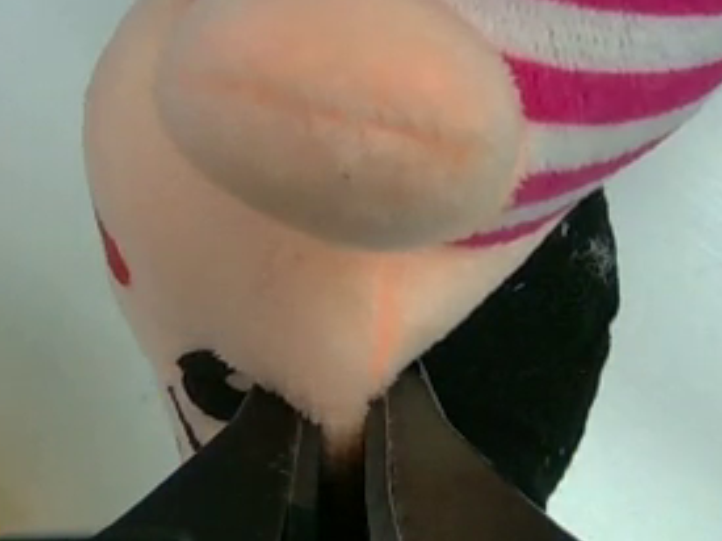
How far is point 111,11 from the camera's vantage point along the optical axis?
417 millimetres

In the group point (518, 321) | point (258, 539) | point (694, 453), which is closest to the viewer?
point (258, 539)

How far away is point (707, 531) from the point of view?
0.401 metres

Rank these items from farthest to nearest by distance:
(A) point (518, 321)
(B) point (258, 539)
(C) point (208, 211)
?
(A) point (518, 321) > (C) point (208, 211) > (B) point (258, 539)

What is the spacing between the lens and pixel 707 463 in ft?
1.324

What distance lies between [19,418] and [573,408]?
0.938 feet

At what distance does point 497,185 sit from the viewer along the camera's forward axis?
89 mm

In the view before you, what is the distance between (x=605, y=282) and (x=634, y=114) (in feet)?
0.214

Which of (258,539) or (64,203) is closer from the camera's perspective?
(258,539)

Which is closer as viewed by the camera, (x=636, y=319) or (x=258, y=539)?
(x=258, y=539)

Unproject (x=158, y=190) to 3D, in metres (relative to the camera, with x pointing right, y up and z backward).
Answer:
(-0.020, 0.008, -0.103)

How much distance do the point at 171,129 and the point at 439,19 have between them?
25mm

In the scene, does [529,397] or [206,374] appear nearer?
[206,374]

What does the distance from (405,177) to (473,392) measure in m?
0.079

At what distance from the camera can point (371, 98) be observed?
0.081 meters

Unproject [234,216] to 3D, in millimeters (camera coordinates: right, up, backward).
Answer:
(-12, 5, -100)

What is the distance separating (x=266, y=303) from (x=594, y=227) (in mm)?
72

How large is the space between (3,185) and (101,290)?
0.192 ft

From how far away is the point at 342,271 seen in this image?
101 mm

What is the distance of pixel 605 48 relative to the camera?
95mm

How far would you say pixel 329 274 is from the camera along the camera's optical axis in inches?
3.97

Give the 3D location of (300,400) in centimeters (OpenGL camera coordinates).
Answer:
(-0.7, -1.4, -11.1)

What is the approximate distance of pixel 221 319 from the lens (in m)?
0.108
